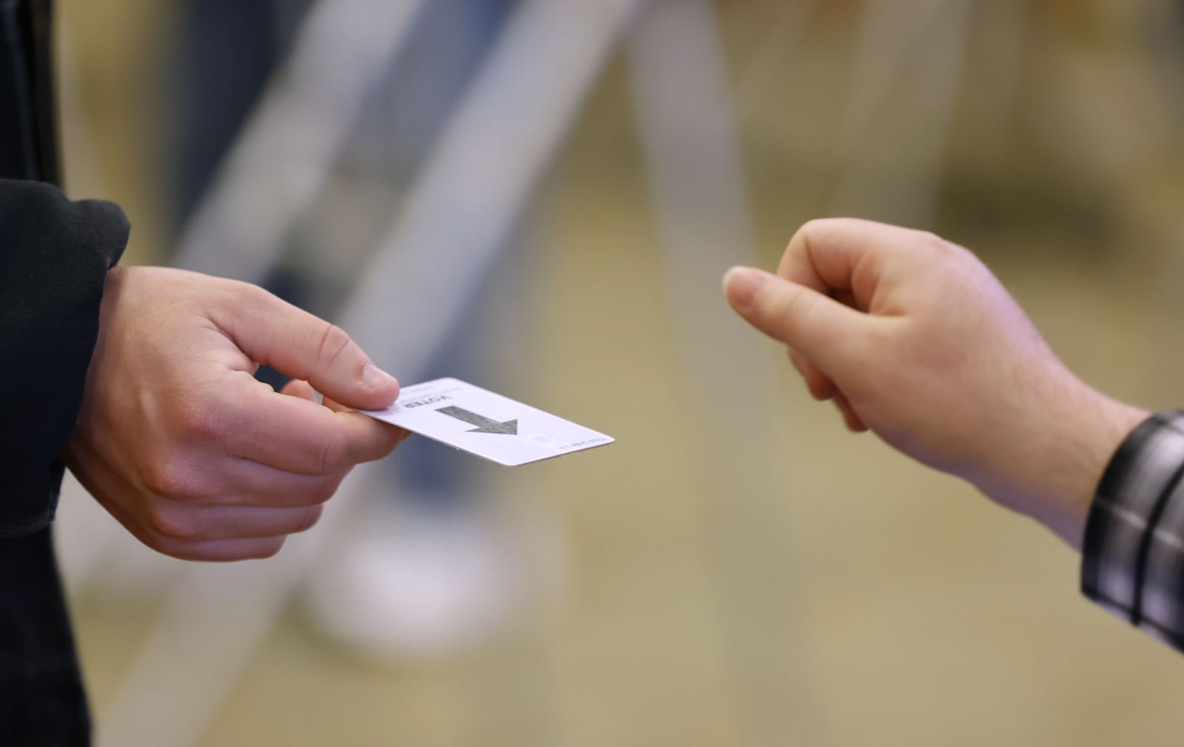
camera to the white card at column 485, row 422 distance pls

551 millimetres

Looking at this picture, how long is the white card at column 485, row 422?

82 millimetres

